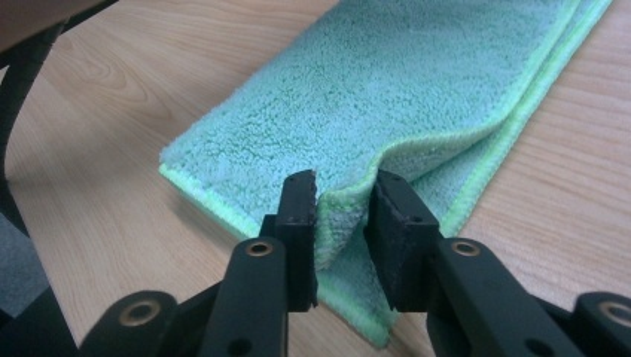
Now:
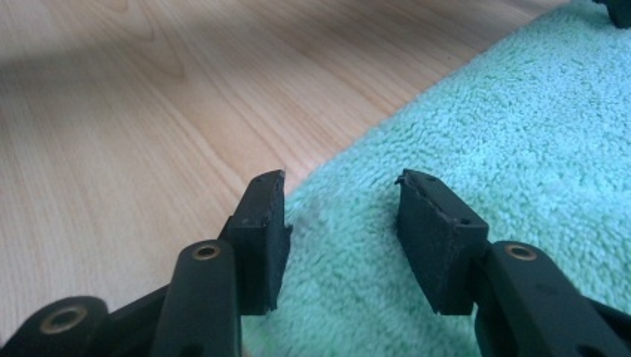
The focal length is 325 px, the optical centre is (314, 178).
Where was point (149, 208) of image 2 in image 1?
[156, 207]
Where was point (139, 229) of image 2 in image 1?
[151, 222]
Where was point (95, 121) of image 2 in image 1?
[112, 163]
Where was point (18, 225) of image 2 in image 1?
[67, 242]
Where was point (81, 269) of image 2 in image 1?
[113, 258]
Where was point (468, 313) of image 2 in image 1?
on the gripper
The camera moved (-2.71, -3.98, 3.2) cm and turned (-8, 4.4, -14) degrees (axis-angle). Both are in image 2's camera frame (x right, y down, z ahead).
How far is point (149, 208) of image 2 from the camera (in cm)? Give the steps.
In image 1: (156, 207)
Lens distortion: small
With the camera's turn undone = (156, 207) rotated by (8, -4.4, 14) degrees = (126, 118)
Shift in y = 118 - 208 = -90 px
Pixels from centre = 118 - 178 = -60 px
Depth = (focal length * move down - pixels from centre * move ahead) / shift = (325 * (-3.98) - (-60) * 3.2) / (-90) = (-1293.5 - (-192)) / (-90) = -1101.5 / (-90) = 12.2 cm
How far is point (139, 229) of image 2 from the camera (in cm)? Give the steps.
In image 1: (151, 222)
Lens distortion: small
With the camera's turn undone = (151, 222) rotated by (8, -4.4, 14) degrees = (118, 132)
Shift in y = 132 - 229 = -97 px
Pixels from centre = 132 - 178 = -46 px
Depth = (focal length * move down - pixels from centre * move ahead) / shift = (325 * (-3.98) - (-46) * 3.2) / (-97) = (-1293.5 - (-147.2)) / (-97) = -1146.3 / (-97) = 11.8 cm
